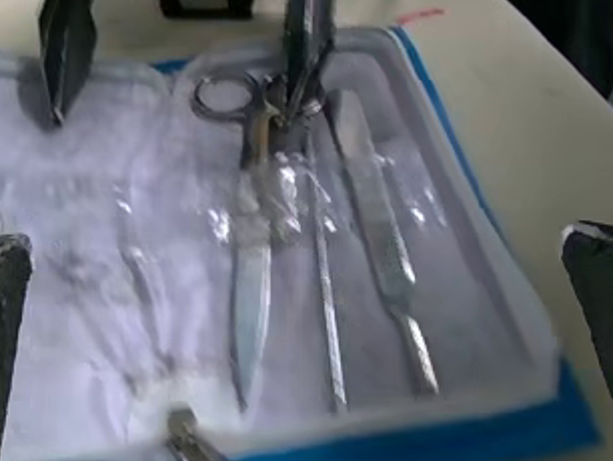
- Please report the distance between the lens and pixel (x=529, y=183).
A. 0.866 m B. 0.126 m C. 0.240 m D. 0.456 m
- C.
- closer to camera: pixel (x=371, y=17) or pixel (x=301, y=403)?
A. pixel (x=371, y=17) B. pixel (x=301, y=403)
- B.
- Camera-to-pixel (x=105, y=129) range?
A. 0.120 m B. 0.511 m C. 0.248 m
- C.
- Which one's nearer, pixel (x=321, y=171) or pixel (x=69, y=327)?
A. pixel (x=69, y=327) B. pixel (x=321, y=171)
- A.
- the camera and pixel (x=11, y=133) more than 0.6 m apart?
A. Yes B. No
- B.
